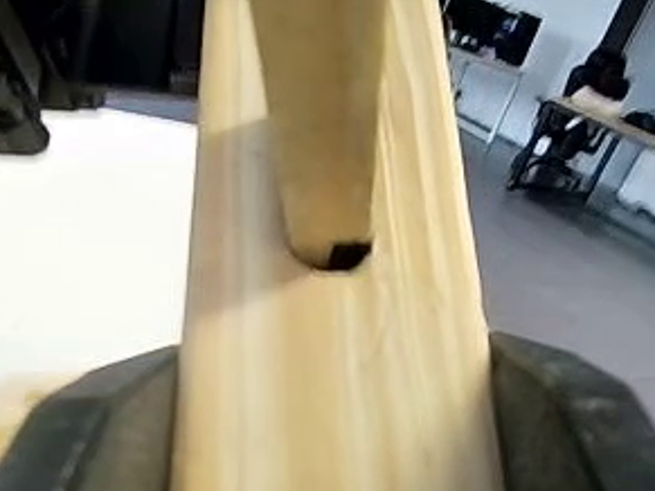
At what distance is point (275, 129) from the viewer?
73mm

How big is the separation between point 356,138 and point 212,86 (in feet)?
0.16

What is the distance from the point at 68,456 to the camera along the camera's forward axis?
6.6 cm

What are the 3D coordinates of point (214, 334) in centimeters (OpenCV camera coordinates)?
(-1.5, 1.2, 9.4)

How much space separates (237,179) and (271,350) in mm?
29

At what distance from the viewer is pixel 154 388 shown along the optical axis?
0.273 feet

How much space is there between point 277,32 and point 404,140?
0.172ft

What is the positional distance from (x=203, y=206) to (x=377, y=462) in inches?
1.84

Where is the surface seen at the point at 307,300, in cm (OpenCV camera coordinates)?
(-0.3, 0.8, 9.6)

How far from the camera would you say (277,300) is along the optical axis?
9.6 cm

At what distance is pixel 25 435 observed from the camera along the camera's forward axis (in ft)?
0.23

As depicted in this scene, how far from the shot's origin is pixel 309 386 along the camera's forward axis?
0.291ft

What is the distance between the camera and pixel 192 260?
10.0 cm

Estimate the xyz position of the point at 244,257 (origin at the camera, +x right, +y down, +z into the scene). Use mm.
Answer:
(-12, 2, 100)

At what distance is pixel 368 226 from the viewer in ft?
0.30

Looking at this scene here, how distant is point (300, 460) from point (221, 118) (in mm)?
56

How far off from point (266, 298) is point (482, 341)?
0.101 feet

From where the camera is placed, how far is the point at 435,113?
116 millimetres
